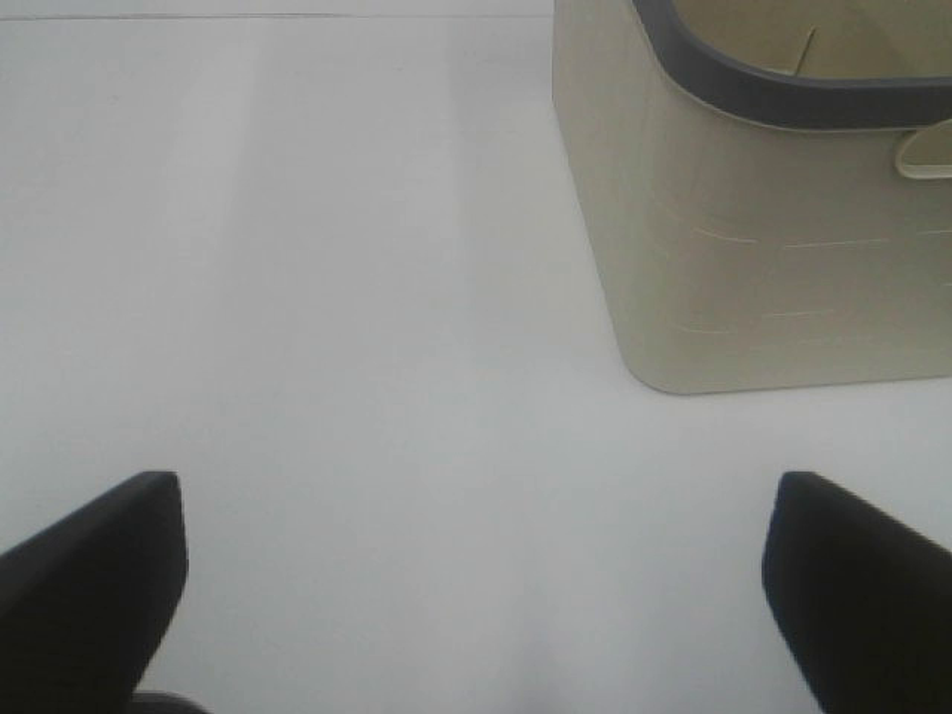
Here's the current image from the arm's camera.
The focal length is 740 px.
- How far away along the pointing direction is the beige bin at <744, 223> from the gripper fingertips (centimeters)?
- 19.8 cm
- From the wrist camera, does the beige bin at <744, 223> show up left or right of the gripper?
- Right
